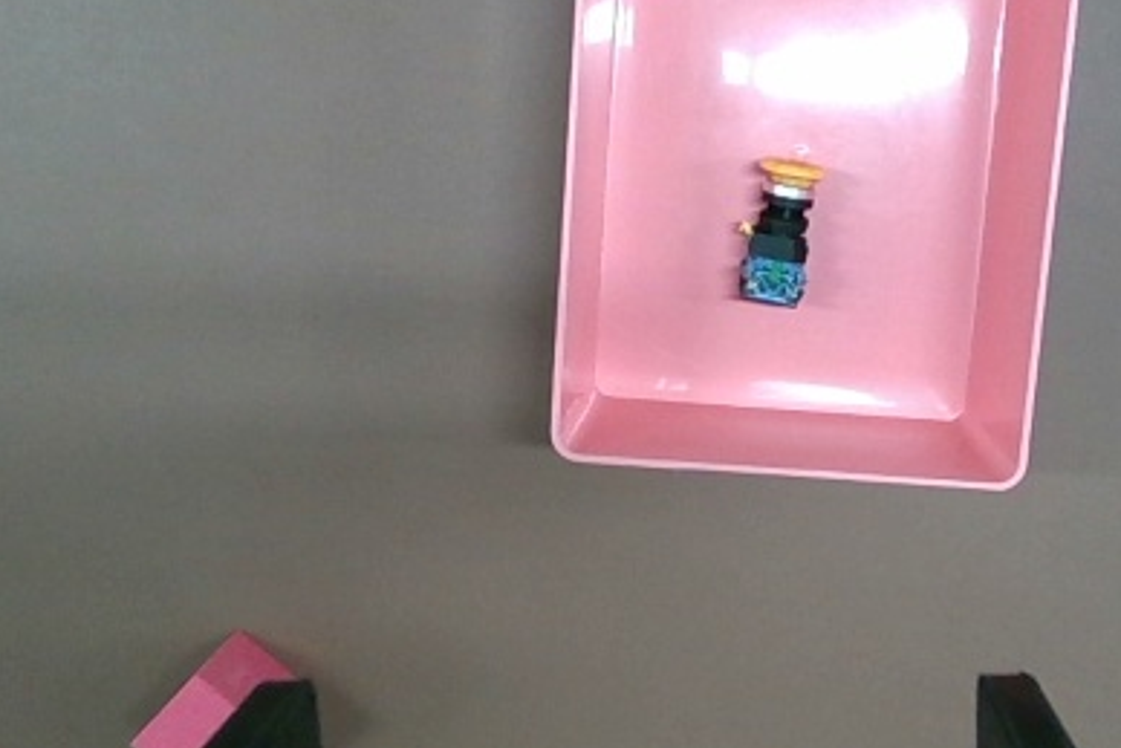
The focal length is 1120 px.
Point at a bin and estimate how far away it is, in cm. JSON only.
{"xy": [576, 166], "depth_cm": 56.7}
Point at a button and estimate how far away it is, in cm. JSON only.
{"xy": [787, 229], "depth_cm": 62.0}
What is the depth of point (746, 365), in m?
0.661
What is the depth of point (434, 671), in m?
0.687
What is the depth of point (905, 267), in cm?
65.3
